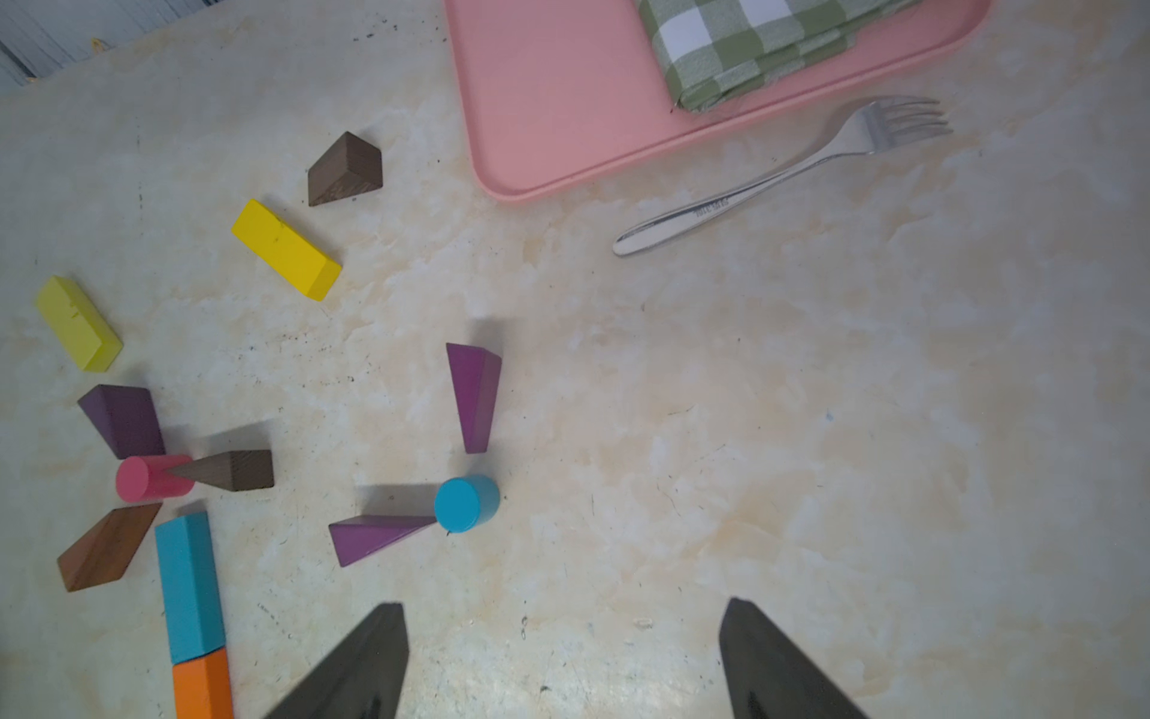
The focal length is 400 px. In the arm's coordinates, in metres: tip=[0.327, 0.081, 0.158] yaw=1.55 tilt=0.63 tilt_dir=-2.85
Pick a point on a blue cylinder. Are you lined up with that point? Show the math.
Blue cylinder: at (467, 504)
Spot straight below the gripper: (623, 510)
Offset right in the picture ≈ -0.085 m
Offset up in the picture ≈ 0.004 m
Picture right, in the arm's axes = (cos(yaw), sin(yaw)) = (cos(1.55), sin(1.55)) = (0.021, 1.000)
Picture up, in the arm's axes = (-sin(yaw), cos(yaw)) = (-1.000, 0.021)
Move = offset right * picture right + offset up * picture up = -0.085 * (0.021, 1.000) + 0.004 * (-1.000, 0.021) = (-0.006, -0.085) m
Goal = tip + move = (0.327, 0.081) + (-0.006, -0.085) = (0.321, -0.004) m
Distance to move = sqrt((-0.006)^2 + (-0.085)^2) = 0.085 m
Lined up (within 0.02 m)? 0.085 >= 0.02, so no
